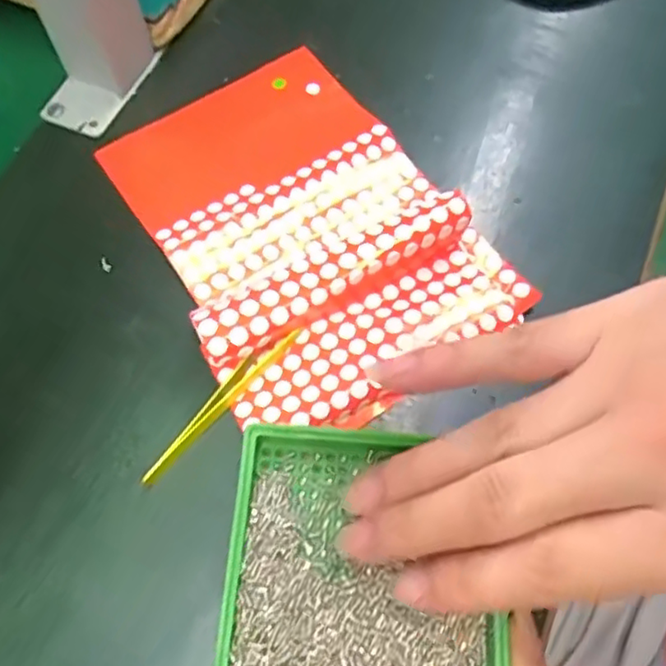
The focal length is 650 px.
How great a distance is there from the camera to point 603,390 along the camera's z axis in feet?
0.581

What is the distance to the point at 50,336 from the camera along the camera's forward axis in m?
0.311

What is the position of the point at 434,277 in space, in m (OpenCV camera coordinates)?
(0.050, -0.027, 0.319)

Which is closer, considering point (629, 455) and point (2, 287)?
point (629, 455)

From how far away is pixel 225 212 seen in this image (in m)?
0.330

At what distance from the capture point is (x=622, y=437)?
0.167 m

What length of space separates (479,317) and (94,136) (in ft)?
0.751

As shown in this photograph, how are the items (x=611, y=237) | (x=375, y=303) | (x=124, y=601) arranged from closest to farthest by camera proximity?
(x=124, y=601) < (x=375, y=303) < (x=611, y=237)

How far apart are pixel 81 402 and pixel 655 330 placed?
0.240 meters

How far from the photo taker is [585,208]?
1.153 ft

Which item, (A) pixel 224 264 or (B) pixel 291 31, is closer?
(A) pixel 224 264

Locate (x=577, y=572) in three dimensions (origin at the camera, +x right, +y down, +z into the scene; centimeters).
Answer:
(6.4, 6.3, 16.9)

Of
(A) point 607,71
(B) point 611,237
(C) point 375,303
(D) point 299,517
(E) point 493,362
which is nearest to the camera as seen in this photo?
(E) point 493,362

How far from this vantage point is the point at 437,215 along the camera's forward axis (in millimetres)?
301

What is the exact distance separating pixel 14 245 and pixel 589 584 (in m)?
0.307

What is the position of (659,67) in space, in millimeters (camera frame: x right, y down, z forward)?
(199, -161, 393)

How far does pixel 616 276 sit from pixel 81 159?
0.969 ft

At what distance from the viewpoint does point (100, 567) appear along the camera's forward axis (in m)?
0.272

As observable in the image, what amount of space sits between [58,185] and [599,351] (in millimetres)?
288

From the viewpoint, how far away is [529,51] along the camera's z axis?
38.1 centimetres

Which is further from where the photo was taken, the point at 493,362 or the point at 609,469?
the point at 493,362

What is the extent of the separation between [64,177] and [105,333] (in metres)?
0.099

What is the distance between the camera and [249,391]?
11.75 inches
